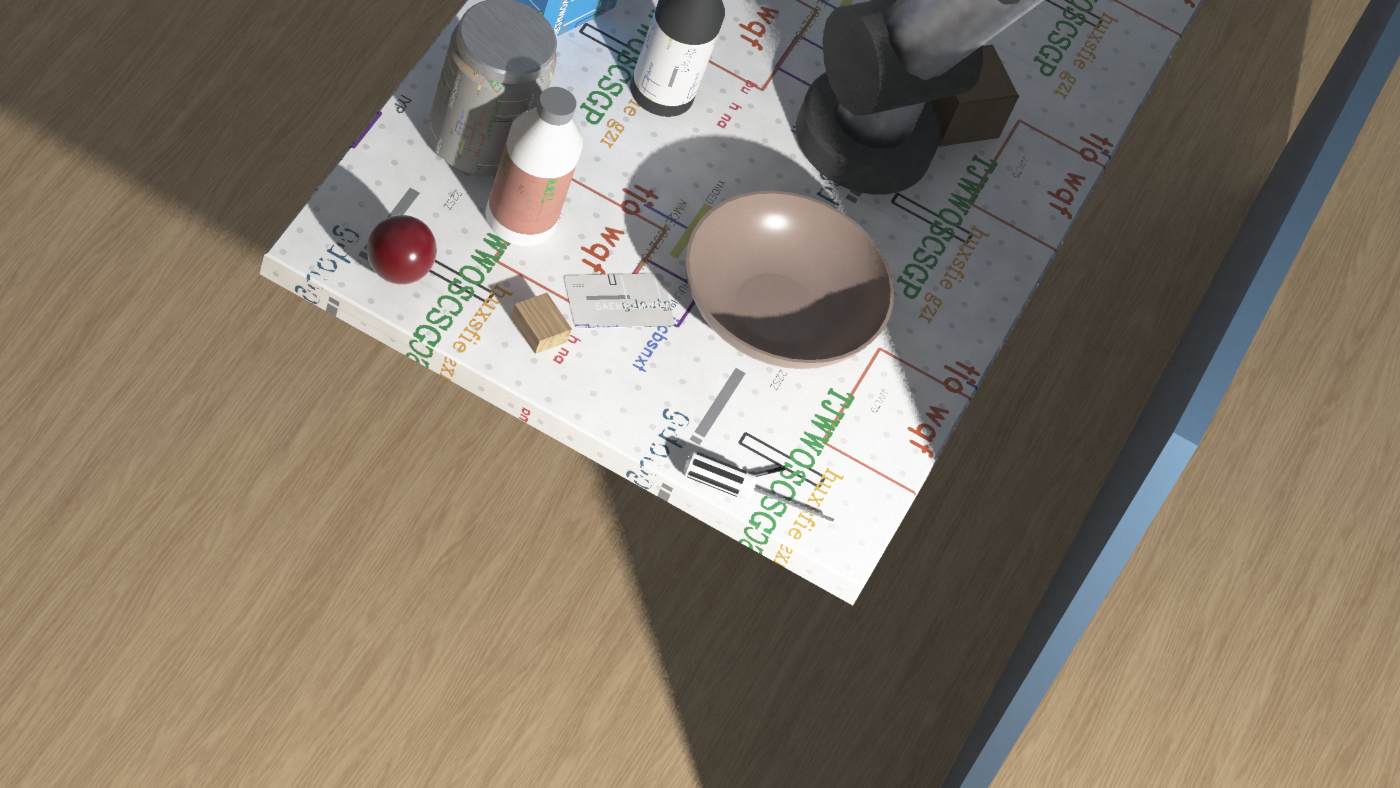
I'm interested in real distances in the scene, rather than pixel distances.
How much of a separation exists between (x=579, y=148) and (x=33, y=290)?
39.37 inches

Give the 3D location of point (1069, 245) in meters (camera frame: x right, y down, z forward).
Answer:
(0.422, -0.170, 4.090)

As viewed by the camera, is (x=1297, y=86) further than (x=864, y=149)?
Yes

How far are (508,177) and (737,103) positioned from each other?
0.288m

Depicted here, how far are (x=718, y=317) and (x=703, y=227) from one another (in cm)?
7.7

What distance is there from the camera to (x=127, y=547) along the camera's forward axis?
11.669ft

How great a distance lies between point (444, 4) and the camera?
4.076m

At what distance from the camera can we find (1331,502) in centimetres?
396.2

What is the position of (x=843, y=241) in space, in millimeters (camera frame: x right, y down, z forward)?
(121, -129, 3024)

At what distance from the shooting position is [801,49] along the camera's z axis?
318.4 cm

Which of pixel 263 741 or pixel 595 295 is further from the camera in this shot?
pixel 263 741

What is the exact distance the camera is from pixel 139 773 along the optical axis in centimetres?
341.4

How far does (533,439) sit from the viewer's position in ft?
12.309

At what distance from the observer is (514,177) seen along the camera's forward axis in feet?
9.574

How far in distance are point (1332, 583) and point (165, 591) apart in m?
1.268

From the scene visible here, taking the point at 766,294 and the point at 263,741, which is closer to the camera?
the point at 766,294

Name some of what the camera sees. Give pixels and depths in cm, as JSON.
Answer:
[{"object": "block", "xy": [541, 323], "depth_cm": 291.2}, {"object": "bowl", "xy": [788, 279], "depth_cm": 302.0}]

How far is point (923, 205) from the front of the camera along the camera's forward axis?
3111 millimetres
